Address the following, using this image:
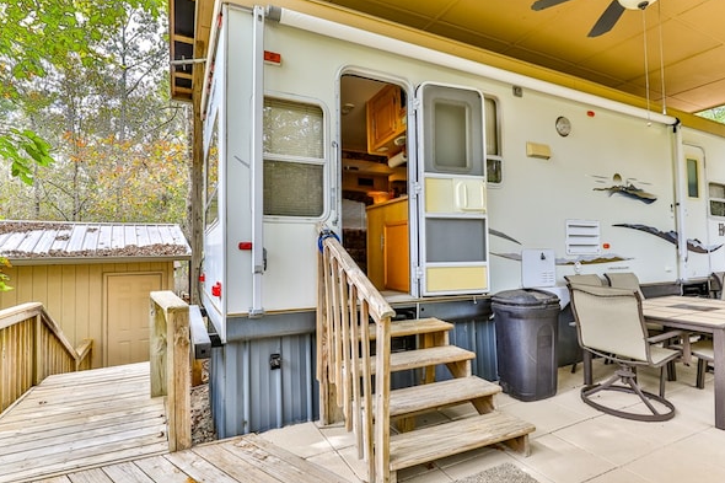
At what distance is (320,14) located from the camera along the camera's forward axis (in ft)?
10.1

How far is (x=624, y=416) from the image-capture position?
2.86 metres

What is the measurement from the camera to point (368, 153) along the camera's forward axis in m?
5.26

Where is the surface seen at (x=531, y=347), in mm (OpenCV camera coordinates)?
(1413, 883, 3149)

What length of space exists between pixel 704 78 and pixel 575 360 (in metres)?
4.80

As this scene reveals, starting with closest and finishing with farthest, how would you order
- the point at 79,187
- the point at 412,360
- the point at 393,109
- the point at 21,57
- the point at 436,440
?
the point at 436,440 → the point at 412,360 → the point at 393,109 → the point at 21,57 → the point at 79,187

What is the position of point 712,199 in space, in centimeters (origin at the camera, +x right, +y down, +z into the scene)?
(542, -65, 588)

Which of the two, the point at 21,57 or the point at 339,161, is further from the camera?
the point at 21,57

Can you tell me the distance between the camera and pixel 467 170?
3417 millimetres

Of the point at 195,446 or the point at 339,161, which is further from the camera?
the point at 339,161

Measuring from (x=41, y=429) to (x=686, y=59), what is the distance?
7.88 m

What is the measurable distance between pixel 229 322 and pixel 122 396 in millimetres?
1743

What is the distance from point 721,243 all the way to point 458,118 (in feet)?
18.0

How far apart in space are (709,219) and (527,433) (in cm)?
573

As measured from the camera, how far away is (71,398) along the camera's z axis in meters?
3.37

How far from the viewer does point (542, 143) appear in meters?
4.18

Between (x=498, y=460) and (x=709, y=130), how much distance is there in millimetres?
6578

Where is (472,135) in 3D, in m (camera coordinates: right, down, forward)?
(1.01, -0.97, 3.46)

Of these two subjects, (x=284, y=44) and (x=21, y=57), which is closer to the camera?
(x=284, y=44)

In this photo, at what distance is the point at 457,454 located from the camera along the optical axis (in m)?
2.21

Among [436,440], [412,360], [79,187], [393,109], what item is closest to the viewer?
[436,440]

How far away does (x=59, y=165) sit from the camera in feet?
35.2

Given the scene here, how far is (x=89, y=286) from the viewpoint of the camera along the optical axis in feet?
20.1
